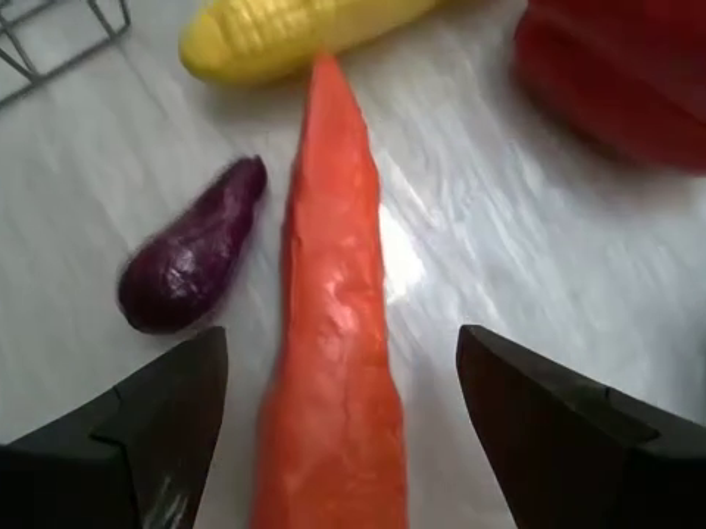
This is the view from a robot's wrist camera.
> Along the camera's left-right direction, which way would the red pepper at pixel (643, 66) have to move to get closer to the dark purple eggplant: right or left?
Left.
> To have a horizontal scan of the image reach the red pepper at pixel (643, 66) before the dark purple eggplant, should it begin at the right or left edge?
Right.
